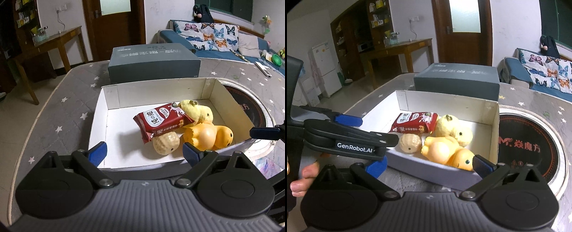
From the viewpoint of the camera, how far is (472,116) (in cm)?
30.2

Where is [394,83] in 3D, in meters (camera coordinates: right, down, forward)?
(-0.165, -0.190, 0.594)

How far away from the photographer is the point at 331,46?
2.497 meters

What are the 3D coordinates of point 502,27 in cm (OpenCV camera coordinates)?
(98.8, -130.3, 123.7)

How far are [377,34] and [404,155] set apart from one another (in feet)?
9.501

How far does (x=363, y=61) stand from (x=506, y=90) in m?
4.012

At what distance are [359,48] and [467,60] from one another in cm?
319.8

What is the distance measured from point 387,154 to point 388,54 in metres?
1.579

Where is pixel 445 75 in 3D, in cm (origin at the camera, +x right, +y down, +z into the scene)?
(5.0, -15.2, 39.7)

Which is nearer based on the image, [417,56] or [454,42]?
[454,42]

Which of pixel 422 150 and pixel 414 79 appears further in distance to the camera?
pixel 414 79

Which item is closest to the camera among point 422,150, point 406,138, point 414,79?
point 422,150

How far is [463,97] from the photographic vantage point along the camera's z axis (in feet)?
0.931

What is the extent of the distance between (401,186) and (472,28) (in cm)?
226.6

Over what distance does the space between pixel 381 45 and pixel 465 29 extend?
5.440ft

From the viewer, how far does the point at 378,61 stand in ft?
8.242

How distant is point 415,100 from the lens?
344 millimetres

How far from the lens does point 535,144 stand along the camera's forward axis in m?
0.231

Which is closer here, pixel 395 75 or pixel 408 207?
pixel 408 207

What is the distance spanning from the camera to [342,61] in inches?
114.96

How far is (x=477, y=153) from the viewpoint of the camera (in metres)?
0.237

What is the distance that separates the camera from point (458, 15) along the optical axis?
156.0cm

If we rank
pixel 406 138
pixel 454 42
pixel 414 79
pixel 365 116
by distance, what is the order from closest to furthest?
1. pixel 406 138
2. pixel 365 116
3. pixel 414 79
4. pixel 454 42
